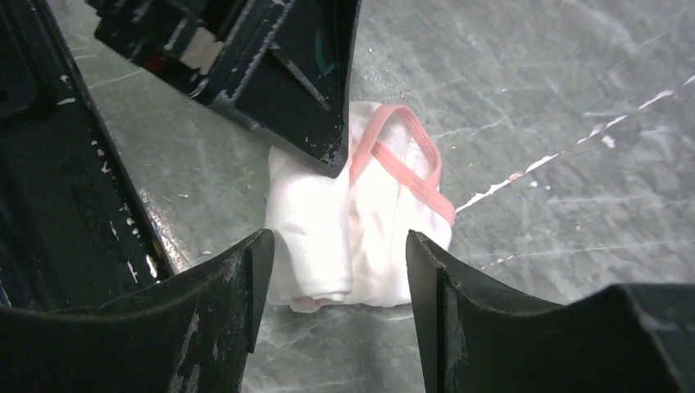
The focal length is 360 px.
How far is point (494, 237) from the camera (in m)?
0.197
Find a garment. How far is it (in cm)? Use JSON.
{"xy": [341, 219], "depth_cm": 15.7}
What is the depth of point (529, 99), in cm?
21.5
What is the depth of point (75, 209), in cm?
16.9
